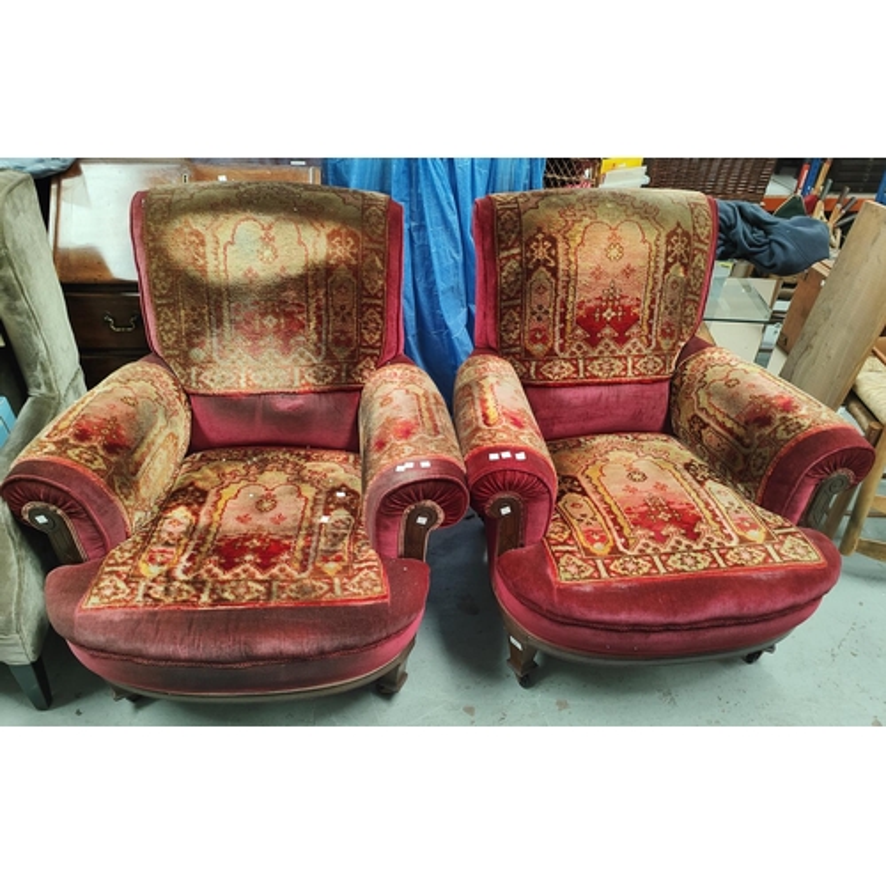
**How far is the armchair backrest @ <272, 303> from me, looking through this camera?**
180 centimeters

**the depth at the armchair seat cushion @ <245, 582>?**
151 centimeters

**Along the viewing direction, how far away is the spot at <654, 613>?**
153 centimeters

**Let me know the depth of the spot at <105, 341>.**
211 centimeters

